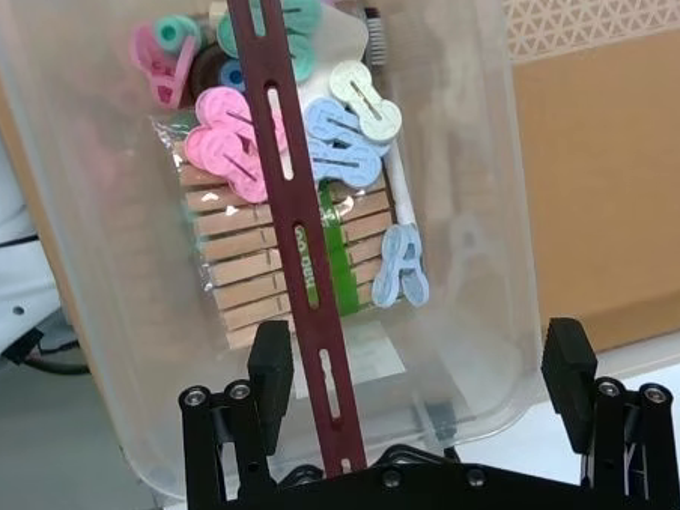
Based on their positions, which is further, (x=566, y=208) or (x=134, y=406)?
(x=566, y=208)

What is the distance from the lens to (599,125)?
15.78 inches

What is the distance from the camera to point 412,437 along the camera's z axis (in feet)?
0.89

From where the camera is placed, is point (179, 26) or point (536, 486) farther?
point (179, 26)

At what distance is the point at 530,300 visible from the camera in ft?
0.88

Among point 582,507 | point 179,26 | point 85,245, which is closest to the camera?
point 582,507

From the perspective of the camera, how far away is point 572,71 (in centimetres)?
39.1

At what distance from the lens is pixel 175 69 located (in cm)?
35.0

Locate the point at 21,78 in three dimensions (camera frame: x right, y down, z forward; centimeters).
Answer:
(-11.5, -6.3, 22.2)

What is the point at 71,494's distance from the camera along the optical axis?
978 mm

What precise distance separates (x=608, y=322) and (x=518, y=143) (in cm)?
24.3

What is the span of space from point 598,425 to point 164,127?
0.948ft

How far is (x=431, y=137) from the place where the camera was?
38.5cm

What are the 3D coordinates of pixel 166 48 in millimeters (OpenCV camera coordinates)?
(-97, -116, 343)

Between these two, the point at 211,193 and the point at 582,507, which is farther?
the point at 211,193

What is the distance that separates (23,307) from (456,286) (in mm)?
487

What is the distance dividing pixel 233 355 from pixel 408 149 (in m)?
0.17

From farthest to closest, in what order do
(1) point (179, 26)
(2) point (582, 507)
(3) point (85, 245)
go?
1. (1) point (179, 26)
2. (3) point (85, 245)
3. (2) point (582, 507)

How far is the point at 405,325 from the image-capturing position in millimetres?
383

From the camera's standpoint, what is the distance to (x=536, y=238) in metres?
0.41

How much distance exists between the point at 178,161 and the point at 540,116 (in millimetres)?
237

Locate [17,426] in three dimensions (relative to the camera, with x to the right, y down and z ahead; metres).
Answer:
(-0.510, 0.273, 0.952)

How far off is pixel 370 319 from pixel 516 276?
0.15 meters
